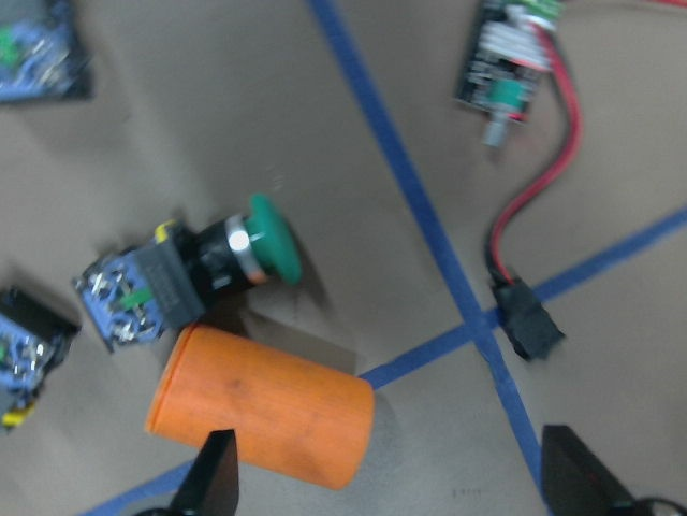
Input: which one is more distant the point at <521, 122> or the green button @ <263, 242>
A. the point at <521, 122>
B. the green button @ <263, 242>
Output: A
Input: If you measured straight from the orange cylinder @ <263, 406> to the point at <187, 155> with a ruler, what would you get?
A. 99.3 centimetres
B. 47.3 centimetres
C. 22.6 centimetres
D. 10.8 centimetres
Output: D
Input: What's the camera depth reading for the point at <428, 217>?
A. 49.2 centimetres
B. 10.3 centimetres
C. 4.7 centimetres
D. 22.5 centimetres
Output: D
